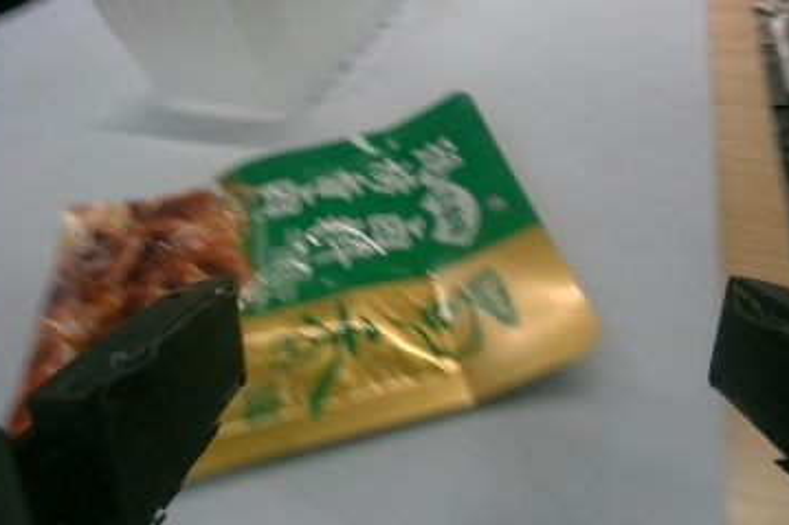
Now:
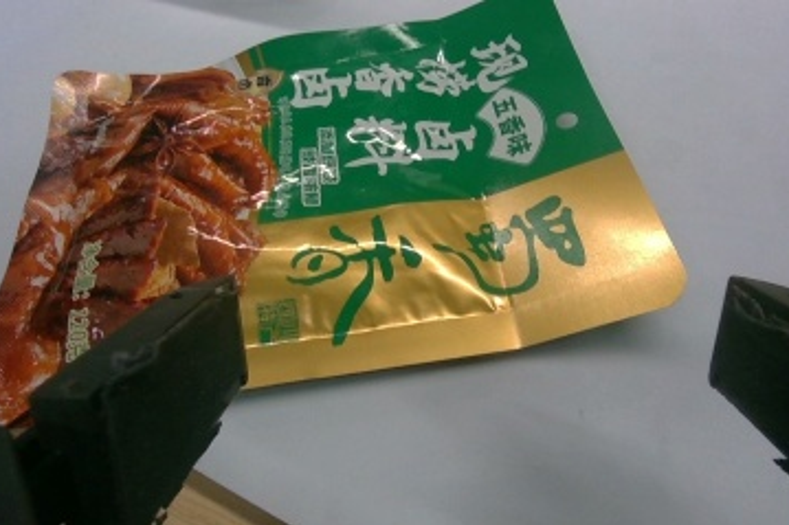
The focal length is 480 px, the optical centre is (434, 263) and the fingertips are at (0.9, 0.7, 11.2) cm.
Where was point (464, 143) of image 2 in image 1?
[412, 231]
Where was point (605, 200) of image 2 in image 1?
[530, 267]
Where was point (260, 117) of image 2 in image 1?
[238, 227]
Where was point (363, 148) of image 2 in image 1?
[326, 243]
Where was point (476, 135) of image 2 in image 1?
[422, 223]
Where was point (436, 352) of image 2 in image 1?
[397, 412]
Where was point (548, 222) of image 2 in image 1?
[485, 291]
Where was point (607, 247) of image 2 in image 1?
[535, 306]
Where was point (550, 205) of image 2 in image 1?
[485, 275]
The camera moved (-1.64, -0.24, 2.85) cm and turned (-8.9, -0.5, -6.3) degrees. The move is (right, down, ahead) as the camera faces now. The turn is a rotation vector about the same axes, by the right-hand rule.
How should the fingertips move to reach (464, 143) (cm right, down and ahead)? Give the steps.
Same point in image 1: (412, 231)
Lens distortion: small
Without the rotation = (412, 231) rotated by (8.9, 0.5, 6.3) degrees = (424, 153)
Parallax in x = 424 - 464 = -40 px
Pixels from centre = 424 - 434 = -10 px
Depth = (focal length * move right - pixels from centre * move ahead) / parallax = (480 * (-1.64) - (-10) * 2.85) / (-40) = (-787.2 - (-28.5)) / (-40) = -758.7 / (-40) = 19.0 cm
Right of the camera = (x - centre x) * depth / focal length = (464 - 434) * 19.0 / 480 = 1.2 cm
Down from the camera = (y - centre y) * depth / focal length = (143 - 263) * 19.0 / 480 = -4.8 cm
Offset = (right, down, depth) - fingertips = (1.2, -4.8, 19.0) - (0.9, 0.7, 11.2) = (0.3, -5.5, 7.8) cm
Is that point where the fingertips would close? no
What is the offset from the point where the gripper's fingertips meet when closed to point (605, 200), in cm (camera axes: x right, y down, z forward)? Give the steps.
Same point in image 1: (530, 267)
Lens distortion: small
Without the rotation = (530, 267) rotated by (8.9, 0.5, 6.3) degrees = (538, 203)
Parallax in x = 538 - 605 = -67 px
Pixels from centre = 538 - 434 = 104 px
Depth = (focal length * move right - pixels from centre * move ahead) / parallax = (480 * (-1.64) - 104 * 2.85) / (-67) = (-787.2 - 296.4) / (-67) = -1083.6 / (-67) = 16.2 cm
Right of the camera = (x - centre x) * depth / focal length = (605 - 434) * 16.2 / 480 = 5.8 cm
Down from the camera = (y - centre y) * depth / focal length = (200 - 263) * 16.2 / 480 = -2.1 cm
Offset = (right, down, depth) - fingertips = (5.8, -2.1, 16.2) - (0.9, 0.7, 11.2) = (4.9, -2.8, 5.0) cm
Is that point where the fingertips would close? no
